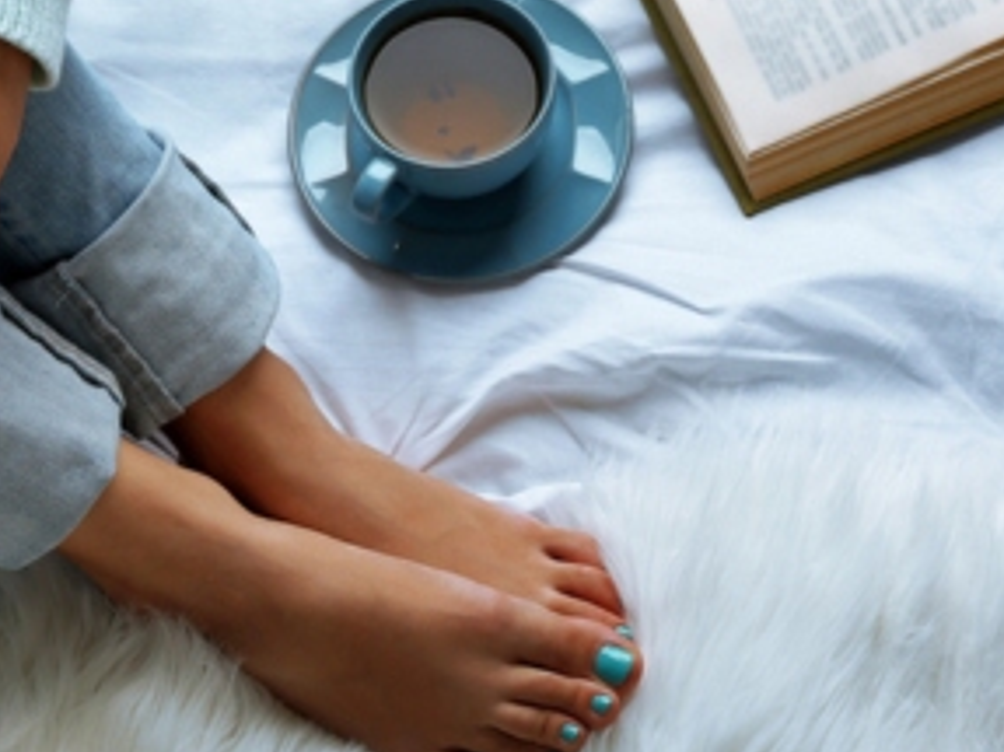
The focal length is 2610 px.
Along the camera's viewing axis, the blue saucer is 44.4in out.
